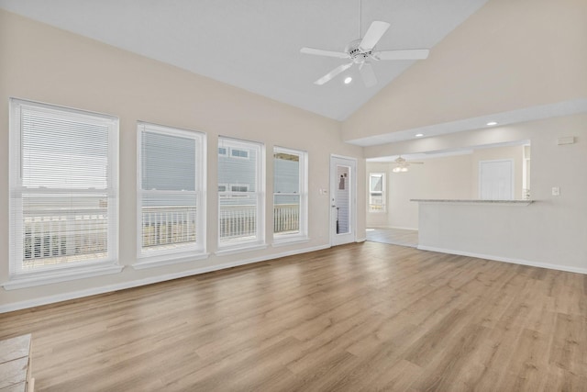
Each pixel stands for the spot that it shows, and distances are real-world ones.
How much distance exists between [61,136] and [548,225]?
7272mm

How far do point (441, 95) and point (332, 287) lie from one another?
156 inches

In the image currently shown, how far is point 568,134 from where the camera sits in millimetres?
4398

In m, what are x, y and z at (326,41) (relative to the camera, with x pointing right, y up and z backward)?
(0.51, 2.40, -4.20)

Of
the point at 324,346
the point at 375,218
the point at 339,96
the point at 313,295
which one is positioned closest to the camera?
the point at 324,346

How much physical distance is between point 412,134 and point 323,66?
8.15 ft

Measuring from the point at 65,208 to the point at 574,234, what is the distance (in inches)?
288

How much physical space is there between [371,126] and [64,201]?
5457 mm

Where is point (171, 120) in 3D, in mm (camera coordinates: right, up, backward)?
(-1762, 1082, -3873)

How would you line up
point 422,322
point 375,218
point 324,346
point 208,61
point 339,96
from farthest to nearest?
1. point 375,218
2. point 339,96
3. point 208,61
4. point 422,322
5. point 324,346

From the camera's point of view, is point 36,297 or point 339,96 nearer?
point 36,297

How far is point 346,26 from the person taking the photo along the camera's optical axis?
159 inches

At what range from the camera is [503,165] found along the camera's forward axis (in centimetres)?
736

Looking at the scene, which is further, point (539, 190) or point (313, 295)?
point (539, 190)

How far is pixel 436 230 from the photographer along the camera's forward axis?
19.6 ft

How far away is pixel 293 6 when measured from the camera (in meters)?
3.56

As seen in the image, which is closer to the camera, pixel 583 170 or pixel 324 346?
pixel 324 346

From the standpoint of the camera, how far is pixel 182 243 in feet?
13.6

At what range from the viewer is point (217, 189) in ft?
14.4

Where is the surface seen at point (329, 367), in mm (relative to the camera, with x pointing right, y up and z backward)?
(260, -1231, -1932)

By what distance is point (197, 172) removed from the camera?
4.27m

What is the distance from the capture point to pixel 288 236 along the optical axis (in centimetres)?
563

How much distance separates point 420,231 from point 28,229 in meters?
6.72
